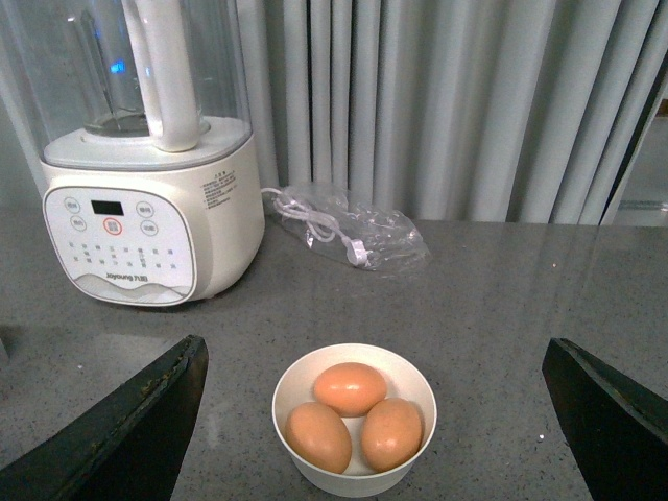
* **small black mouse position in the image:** small black mouse not visible
* **distance the point at 350,233 to the point at 39,244 (millimeters):** 453
* **the round white bowl distance from lens (millimeters):** 302
